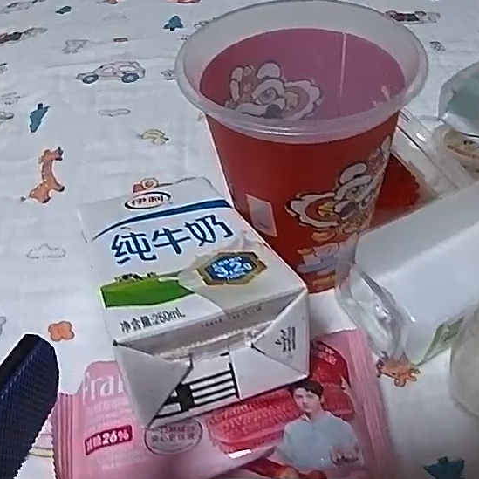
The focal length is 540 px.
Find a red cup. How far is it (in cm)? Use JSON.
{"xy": [302, 135], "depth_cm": 16.7}
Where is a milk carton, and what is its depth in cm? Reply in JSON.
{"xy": [197, 283], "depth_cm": 17.2}
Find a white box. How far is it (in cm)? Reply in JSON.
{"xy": [446, 257], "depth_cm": 26.2}
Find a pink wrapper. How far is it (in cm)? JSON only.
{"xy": [219, 432], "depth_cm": 16.3}
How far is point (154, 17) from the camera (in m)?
0.47
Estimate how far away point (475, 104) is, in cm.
21.4
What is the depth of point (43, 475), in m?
0.18
